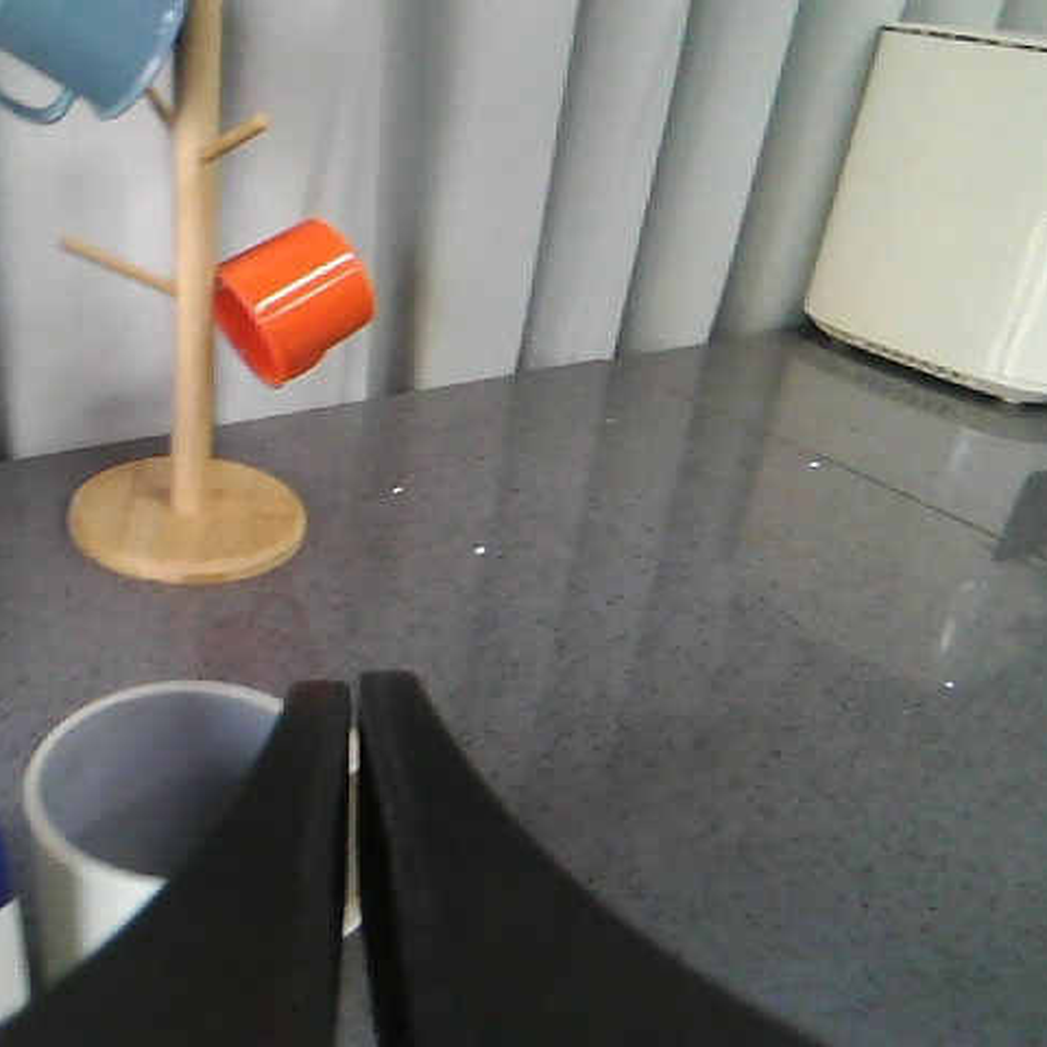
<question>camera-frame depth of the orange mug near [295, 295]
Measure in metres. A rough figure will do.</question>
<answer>roughly 0.53 metres</answer>
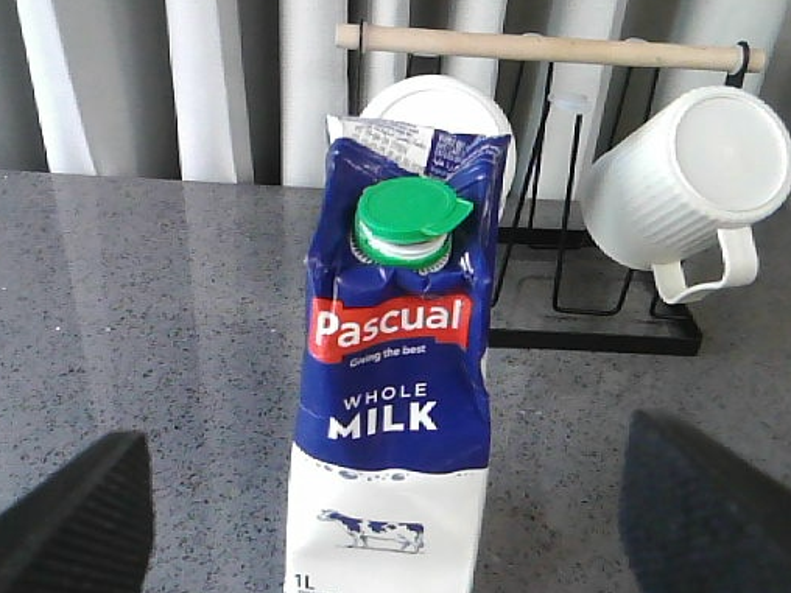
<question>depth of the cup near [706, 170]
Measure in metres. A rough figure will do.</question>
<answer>roughly 0.39 metres</answer>
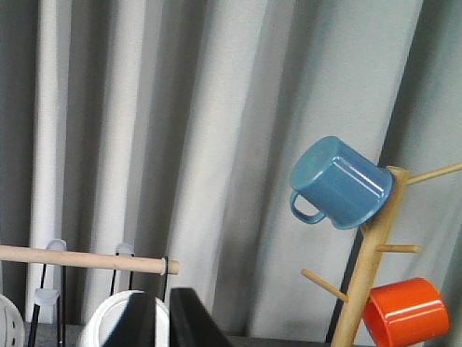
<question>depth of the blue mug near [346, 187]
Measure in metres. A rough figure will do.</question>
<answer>roughly 0.43 metres</answer>
